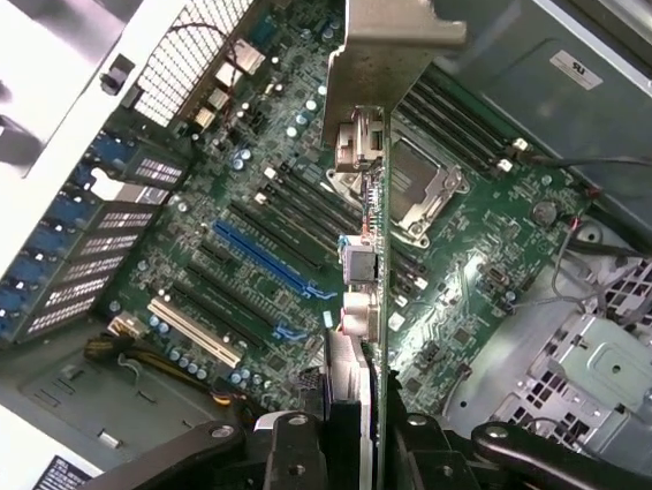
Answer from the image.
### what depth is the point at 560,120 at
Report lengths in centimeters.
32.5 centimetres

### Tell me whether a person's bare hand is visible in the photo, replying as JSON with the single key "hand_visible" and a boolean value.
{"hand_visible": false}

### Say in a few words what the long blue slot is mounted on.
The green circuit board

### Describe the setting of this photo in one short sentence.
It is the inside of an open computer case.

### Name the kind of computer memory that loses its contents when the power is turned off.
Volatile memory, such as RAM

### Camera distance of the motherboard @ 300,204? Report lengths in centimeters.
37.3 centimetres

